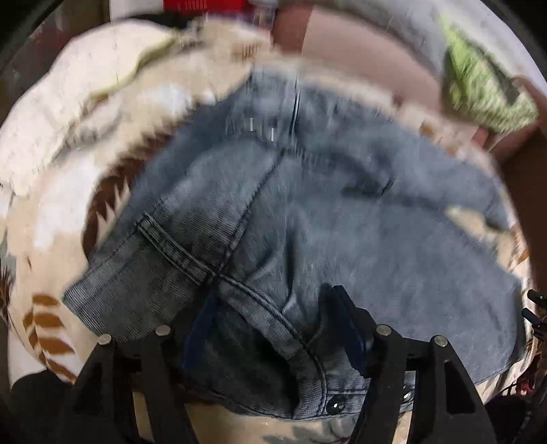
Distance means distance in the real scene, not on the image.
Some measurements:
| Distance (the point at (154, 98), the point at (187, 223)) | 0.145 metres |
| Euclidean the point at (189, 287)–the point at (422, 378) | 0.115 metres |
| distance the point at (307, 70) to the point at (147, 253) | 0.406 metres |
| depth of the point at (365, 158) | 0.166 metres |
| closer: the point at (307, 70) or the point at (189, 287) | the point at (189, 287) |
